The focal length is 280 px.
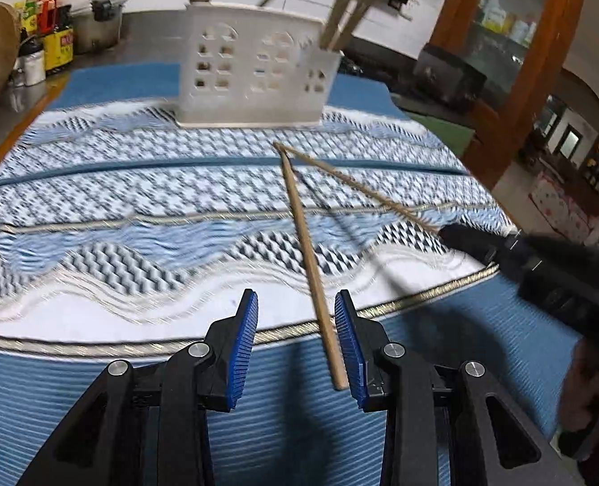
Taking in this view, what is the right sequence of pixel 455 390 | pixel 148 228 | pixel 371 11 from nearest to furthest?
pixel 455 390, pixel 148 228, pixel 371 11

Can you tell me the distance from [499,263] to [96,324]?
9.03 inches

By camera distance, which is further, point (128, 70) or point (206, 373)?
point (128, 70)

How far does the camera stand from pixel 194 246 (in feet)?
0.59

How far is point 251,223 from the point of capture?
0.21 m

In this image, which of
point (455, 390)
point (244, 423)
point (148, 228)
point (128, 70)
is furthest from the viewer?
point (128, 70)

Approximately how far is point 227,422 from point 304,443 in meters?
0.04

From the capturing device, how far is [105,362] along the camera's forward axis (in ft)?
0.38

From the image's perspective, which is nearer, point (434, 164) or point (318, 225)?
point (318, 225)

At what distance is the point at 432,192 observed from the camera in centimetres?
31.6

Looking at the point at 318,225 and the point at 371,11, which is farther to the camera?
the point at 371,11

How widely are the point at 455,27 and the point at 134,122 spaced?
157.4 centimetres

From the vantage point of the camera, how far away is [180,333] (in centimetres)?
14.1

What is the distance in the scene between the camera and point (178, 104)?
0.26 meters

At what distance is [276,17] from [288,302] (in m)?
0.27

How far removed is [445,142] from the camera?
39.02 inches

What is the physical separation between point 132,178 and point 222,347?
0.632 ft

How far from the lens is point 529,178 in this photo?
3090mm

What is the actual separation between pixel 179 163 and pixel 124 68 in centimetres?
33.8

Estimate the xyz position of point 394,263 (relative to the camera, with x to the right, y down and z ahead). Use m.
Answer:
(0.079, 0.018, 0.220)

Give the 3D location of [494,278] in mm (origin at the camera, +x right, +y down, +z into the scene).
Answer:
(212, 41, 245)

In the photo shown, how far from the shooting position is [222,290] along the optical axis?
0.17 meters

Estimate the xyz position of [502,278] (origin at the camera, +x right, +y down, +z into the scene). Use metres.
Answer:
(0.227, 0.043, 0.248)
